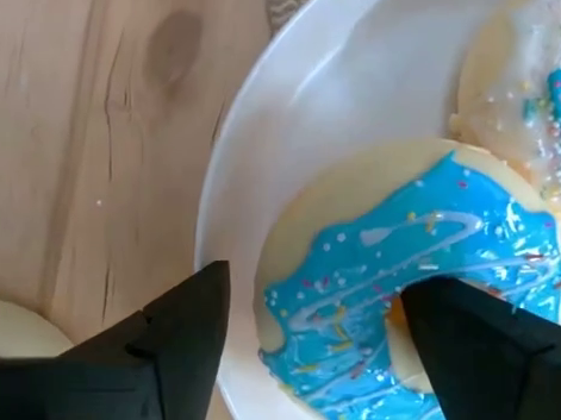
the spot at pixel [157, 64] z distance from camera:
5.2 in
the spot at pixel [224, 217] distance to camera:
4.9 in
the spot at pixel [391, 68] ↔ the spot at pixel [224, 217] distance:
2.8 in
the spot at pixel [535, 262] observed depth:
3.3 in
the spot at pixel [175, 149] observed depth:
5.2 in
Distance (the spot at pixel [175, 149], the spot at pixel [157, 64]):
1.2 in
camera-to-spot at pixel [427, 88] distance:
4.8 in
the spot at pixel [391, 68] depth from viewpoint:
4.9 in
